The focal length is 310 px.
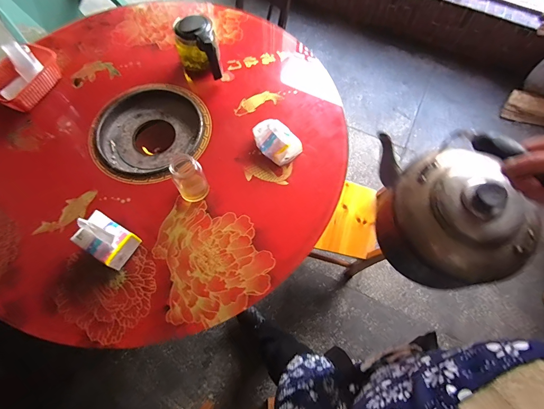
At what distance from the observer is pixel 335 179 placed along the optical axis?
2.793ft

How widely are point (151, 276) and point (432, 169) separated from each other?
2.132 feet

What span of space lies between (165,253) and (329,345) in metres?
0.85

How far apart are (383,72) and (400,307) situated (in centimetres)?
142.7

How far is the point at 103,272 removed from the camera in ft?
2.46

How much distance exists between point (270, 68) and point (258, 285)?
0.71 metres

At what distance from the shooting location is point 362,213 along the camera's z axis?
1193 mm

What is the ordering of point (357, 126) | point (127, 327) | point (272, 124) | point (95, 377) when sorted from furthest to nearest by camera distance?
point (357, 126)
point (95, 377)
point (272, 124)
point (127, 327)

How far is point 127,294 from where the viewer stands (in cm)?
73.7

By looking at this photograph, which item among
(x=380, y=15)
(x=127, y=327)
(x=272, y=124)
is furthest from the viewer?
(x=380, y=15)

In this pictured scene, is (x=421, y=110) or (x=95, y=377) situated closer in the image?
(x=95, y=377)

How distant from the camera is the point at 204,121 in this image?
932 millimetres

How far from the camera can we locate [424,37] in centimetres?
200.3

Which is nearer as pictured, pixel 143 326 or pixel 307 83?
pixel 143 326

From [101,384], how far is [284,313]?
0.73m

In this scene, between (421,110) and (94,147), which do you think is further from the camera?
(421,110)

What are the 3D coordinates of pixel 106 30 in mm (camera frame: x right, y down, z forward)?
(-600, -629, 1111)

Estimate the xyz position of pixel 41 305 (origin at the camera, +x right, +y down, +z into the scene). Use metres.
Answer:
(-0.540, 0.237, 0.719)

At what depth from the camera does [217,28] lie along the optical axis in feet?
3.61

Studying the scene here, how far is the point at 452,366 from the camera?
0.789ft

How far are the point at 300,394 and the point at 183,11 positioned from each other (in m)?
1.28

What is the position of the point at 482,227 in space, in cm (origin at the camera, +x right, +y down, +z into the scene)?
(29.0, 3.1, 42.3)

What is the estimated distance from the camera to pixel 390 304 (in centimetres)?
137.6
